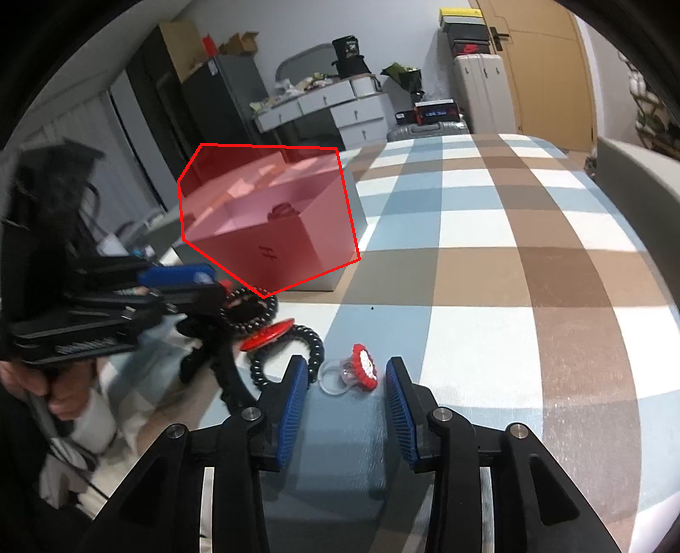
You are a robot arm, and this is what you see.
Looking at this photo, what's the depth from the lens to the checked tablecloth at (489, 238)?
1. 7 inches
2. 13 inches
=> 1
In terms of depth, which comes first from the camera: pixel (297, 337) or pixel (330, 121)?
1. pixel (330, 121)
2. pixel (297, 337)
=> 2
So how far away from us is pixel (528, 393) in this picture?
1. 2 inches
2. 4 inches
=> 2
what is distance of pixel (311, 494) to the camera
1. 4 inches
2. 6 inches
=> 1
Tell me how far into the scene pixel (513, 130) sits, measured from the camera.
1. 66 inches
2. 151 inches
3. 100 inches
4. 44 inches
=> 4
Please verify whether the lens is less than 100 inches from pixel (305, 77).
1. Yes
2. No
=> 1
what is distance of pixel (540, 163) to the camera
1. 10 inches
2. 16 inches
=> 1
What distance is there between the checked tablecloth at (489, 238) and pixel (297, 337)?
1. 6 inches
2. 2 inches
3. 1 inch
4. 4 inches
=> 1
